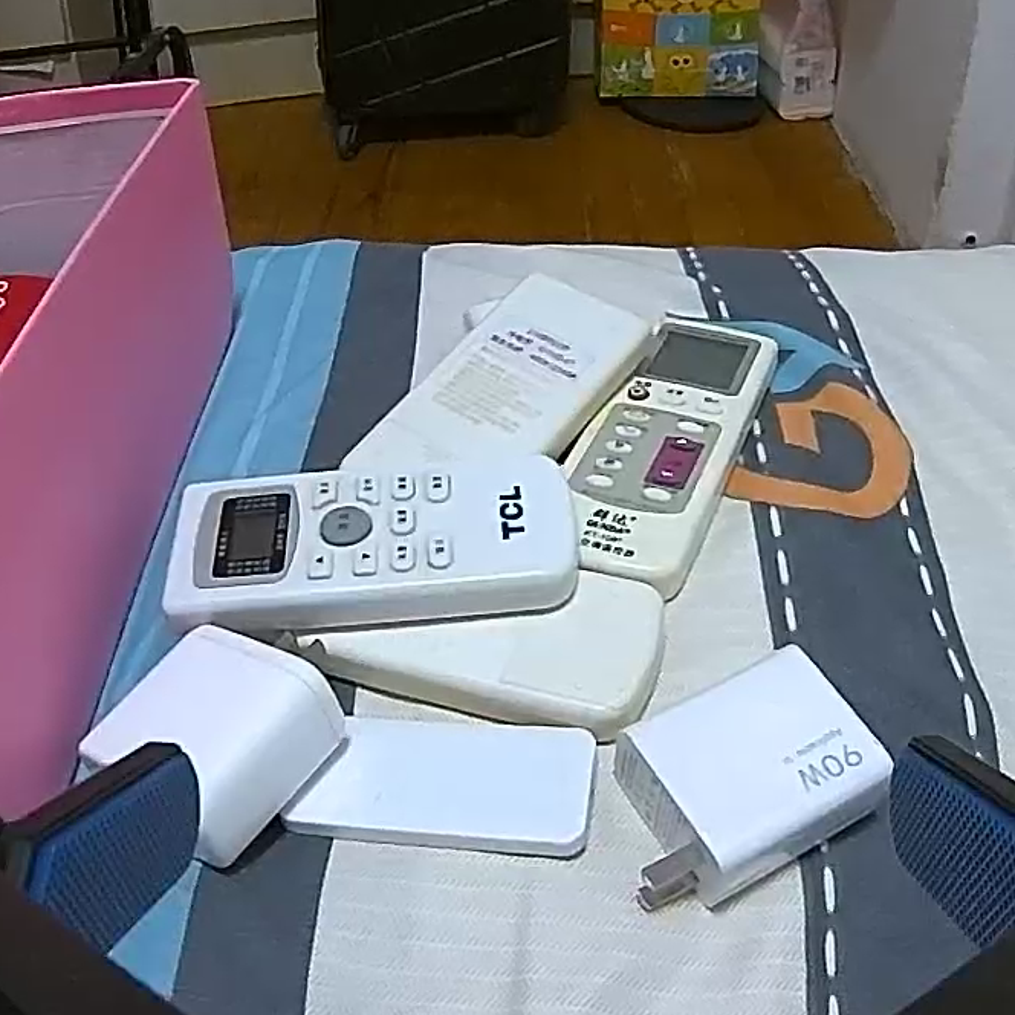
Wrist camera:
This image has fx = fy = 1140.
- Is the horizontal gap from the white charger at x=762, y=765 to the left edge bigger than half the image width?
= yes
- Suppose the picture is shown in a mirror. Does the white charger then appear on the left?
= yes
